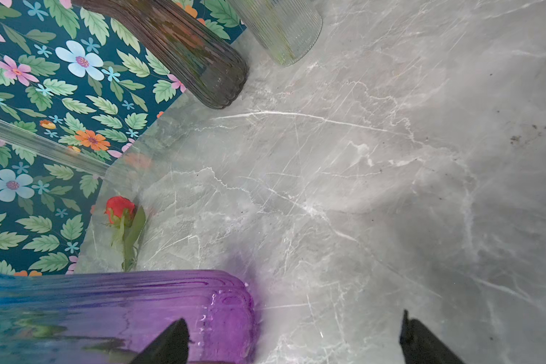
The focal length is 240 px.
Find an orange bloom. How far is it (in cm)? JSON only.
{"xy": [89, 138], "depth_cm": 74.4}
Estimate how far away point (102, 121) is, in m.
0.700
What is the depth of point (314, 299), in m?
0.208
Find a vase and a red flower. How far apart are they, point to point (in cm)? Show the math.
Vase: pixel (198, 57), depth ≈ 36.4 cm
Red flower: pixel (118, 206), depth ≈ 49.5 cm
Gap across the image ≈ 30.3 cm
Depth gap = 49.5 − 36.4 = 13.1 cm
Distance = √(gap across the image² + depth gap²) = √(30.3² + 13.1²) = 33.0 cm
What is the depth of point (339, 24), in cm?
31.6
